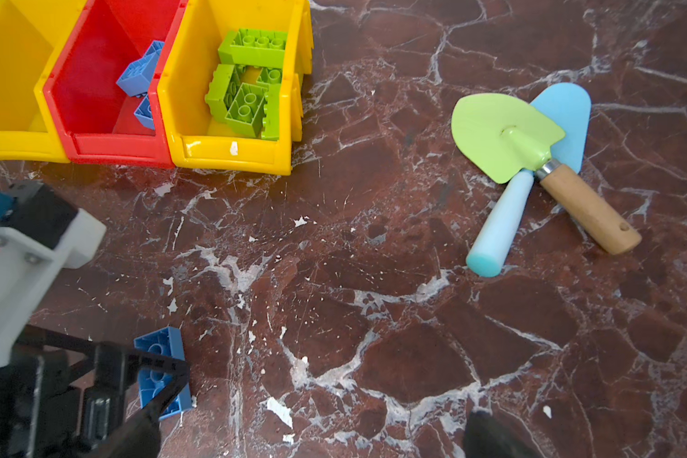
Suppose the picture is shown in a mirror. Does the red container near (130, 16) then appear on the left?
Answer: no
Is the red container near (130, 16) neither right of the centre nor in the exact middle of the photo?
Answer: yes
